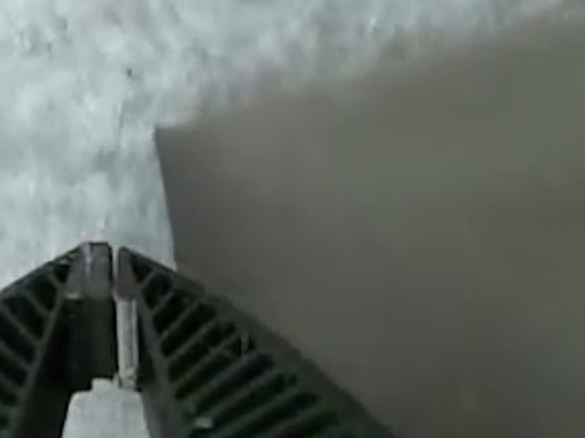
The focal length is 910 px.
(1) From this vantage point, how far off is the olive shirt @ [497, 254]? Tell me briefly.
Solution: Looks like 13.7 cm.
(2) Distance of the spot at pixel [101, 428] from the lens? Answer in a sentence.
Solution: The depth is 13.9 cm.
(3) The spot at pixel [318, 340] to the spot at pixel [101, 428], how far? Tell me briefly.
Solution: Somewhere around 3.5 cm.
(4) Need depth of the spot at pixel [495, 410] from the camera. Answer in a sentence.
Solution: It's roughly 14.2 cm from the lens.
